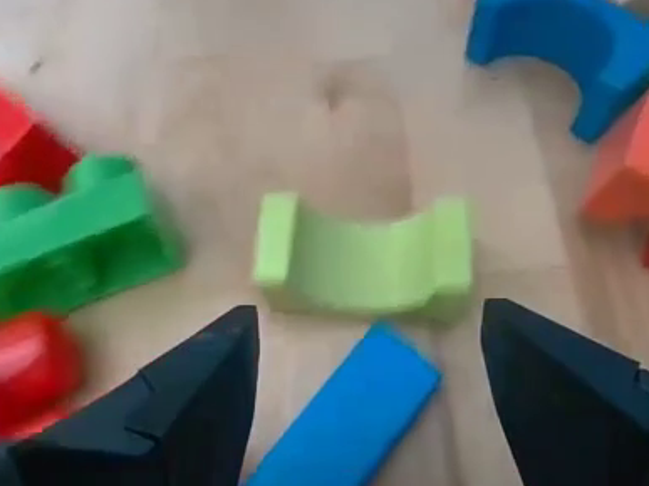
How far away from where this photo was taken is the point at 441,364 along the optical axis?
0.165 metres

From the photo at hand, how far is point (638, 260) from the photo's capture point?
0.572ft

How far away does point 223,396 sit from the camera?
8.1 centimetres

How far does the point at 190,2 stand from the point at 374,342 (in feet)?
0.580

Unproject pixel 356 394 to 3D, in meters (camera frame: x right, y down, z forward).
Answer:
(0.009, 0.042, 0.149)

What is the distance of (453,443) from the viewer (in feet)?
0.509

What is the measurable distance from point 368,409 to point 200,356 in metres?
0.078

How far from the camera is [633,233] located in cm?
17.8

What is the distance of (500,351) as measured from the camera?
9.7cm

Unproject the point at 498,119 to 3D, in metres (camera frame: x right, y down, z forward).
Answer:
(0.064, -0.045, 0.201)

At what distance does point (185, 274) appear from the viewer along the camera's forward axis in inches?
7.25

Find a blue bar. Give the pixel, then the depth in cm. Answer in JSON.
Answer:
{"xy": [334, 429], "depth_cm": 14.5}

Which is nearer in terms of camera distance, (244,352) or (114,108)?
(244,352)

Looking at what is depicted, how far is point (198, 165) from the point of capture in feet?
0.666

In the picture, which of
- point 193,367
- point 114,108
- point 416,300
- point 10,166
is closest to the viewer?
point 193,367

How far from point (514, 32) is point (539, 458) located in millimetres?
165

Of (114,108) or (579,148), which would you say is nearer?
(579,148)
